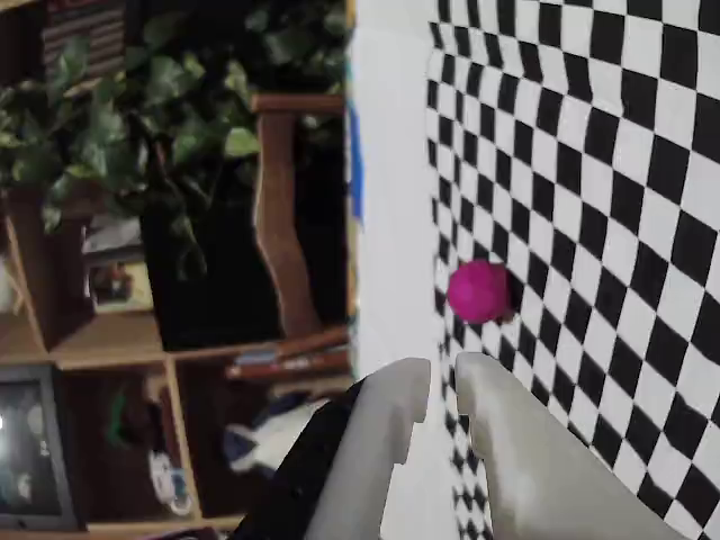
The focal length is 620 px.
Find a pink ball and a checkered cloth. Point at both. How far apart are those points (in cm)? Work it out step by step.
Pink ball: at (478, 284), depth ≈ 30.7 cm
Checkered cloth: at (574, 111), depth ≈ 23.8 cm
Gap across the image ≈ 7.9 cm
Depth gap = 30.7 - 23.8 = 6.9 cm
Total distance = √(gap across the image² + depth gap²) = √(7.9² + 6.9²) = 10.5 cm
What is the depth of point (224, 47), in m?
0.925
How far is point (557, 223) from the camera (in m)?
0.266
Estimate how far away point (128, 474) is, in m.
1.377
